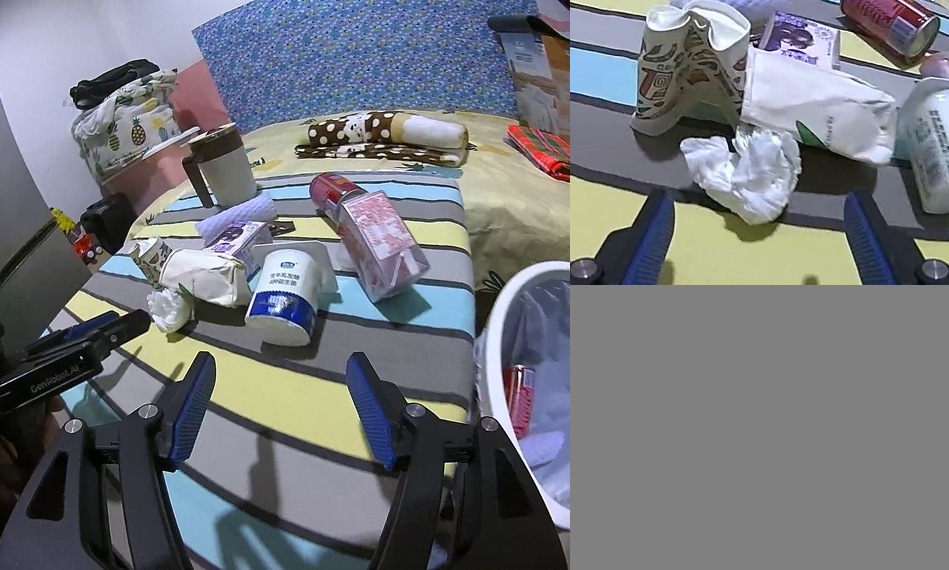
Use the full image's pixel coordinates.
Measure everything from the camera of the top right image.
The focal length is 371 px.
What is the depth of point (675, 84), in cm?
17.2
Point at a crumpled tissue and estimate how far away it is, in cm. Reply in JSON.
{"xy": [745, 168], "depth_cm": 15.0}
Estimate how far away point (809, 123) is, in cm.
16.6
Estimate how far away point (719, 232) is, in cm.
16.4
